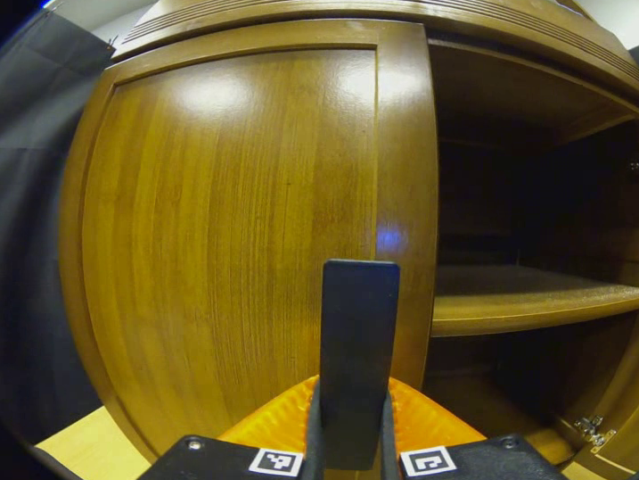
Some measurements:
From where this photo was taken, how far away is the spot at pixel <334, 22>? In m, please.
Answer: About 0.137 m.
distance the spot at pixel <493, 384> and the shelf at <534, 302>
In m, please.
Answer: About 0.404 m.
Distance of the spot at pixel <419, 172> from the lens? In m, please.
Answer: About 0.137 m.
